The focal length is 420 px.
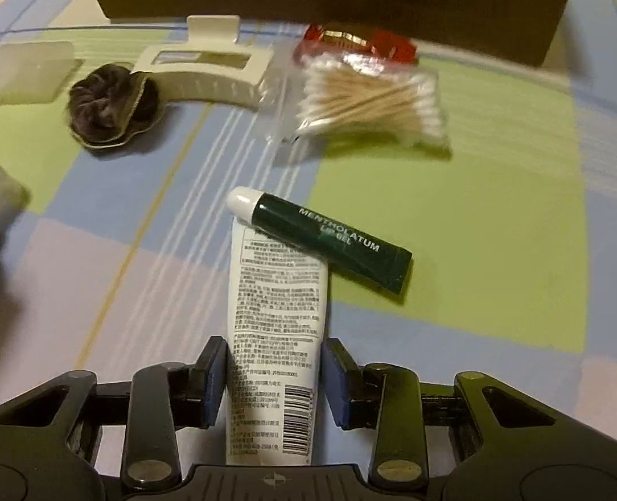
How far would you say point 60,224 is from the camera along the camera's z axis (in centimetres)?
19.7

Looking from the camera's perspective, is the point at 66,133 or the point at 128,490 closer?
the point at 128,490

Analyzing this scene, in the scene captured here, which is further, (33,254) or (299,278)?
(33,254)

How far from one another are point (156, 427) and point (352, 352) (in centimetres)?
10.9

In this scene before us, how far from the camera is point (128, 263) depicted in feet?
0.612

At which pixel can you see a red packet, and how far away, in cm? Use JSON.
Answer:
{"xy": [357, 43], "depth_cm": 21.0}

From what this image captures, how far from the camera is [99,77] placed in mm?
204

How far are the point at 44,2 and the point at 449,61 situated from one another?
391 mm

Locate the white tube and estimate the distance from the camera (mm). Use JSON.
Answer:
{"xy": [278, 335], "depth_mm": 137}

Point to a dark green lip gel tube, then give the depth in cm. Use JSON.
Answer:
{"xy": [323, 241], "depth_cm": 16.2}

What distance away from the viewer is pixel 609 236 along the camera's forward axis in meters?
0.177

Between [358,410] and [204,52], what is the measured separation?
0.208 m

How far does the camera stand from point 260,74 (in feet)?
0.673

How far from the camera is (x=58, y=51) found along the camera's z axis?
0.261 m

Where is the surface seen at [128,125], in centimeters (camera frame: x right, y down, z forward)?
(-9.6, -6.8, 20.3)

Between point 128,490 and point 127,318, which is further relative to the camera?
point 127,318

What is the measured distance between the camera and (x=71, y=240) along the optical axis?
193mm

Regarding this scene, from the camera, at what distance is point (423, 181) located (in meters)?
0.196

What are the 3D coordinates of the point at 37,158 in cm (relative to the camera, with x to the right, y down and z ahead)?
(-17.0, -5.8, 21.8)

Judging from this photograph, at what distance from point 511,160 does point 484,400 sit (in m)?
0.161
